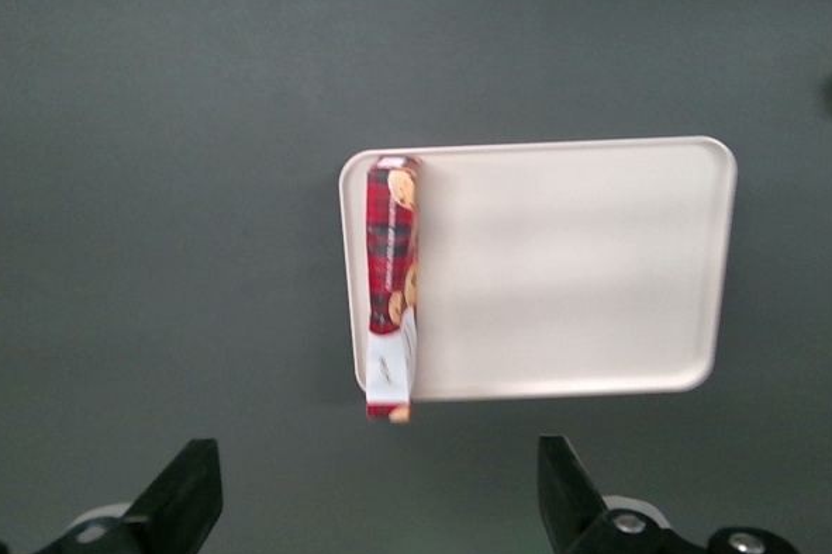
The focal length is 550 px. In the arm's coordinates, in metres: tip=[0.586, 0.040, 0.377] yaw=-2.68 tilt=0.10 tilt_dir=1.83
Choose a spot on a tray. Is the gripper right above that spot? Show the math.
Tray: at (579, 265)
Going straight down, the gripper lands at: (404, 238)
Offset right in the image ≈ 0.167 m
Offset up in the image ≈ -0.048 m
Image right, in the arm's axes = (cos(yaw), sin(yaw)) = (cos(-2.68), sin(-2.68)) = (-0.895, -0.445)
Image up, in the arm's axes = (-sin(yaw), cos(yaw)) = (0.445, -0.895)
Move = offset right * image right + offset up * image up = 0.167 * (-0.895, -0.445) + (-0.048) * (0.445, -0.895) = (-0.171, -0.031) m
Goal = tip + move = (0.586, 0.040) + (-0.171, -0.031) = (0.415, 0.009) m
Distance to move = sqrt((-0.171)^2 + (-0.031)^2) = 0.174 m
Lined up (within 0.02 m)? 0.174 >= 0.02, so no
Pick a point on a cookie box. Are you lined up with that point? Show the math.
Cookie box: at (392, 286)
Going straight down, the gripper lands at: (404, 238)
Offset right in the image ≈ -0.011 m
Offset up in the image ≈ -0.038 m
Image right, in the arm's axes = (cos(yaw), sin(yaw)) = (cos(-2.68), sin(-2.68)) = (-0.895, -0.445)
Image up, in the arm's axes = (-sin(yaw), cos(yaw)) = (0.445, -0.895)
Move = offset right * image right + offset up * image up = -0.011 * (-0.895, -0.445) + (-0.038) * (0.445, -0.895) = (-0.007, 0.039) m
Goal = tip + move = (0.586, 0.040) + (-0.007, 0.039) = (0.579, 0.079) m
Distance to move = sqrt((-0.007)^2 + 0.039^2) = 0.040 m
Lined up (within 0.02 m)? 0.040 >= 0.02, so no
